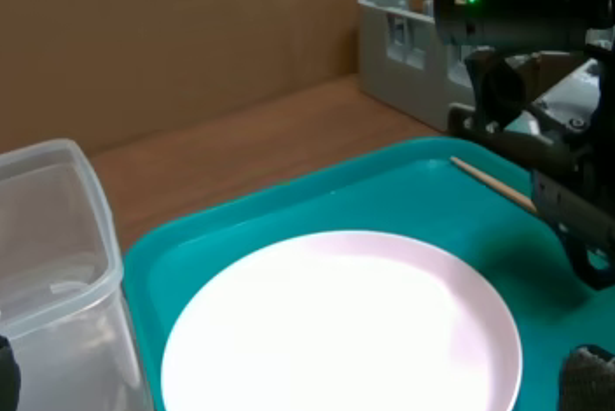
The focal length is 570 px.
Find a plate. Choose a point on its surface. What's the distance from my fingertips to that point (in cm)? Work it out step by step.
Where the fingertips would meet: pixel (285, 367), depth ~ 9.5 cm
Plate: pixel (343, 359), depth ~ 30.9 cm
Ahead = object depth - fingertip depth = 30.9 - 9.5 = 21.4 cm
Right of the fingertips ~ 2.9 cm
Down from the fingertips ~ 7.1 cm
Total distance = sqrt(ahead**2 + right**2 + down**2) = sqrt(21.4**2 + 2.9**2 + 7.1**2) = 22.7 cm
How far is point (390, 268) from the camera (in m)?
0.364
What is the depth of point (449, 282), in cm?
34.3
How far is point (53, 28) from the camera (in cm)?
53.9
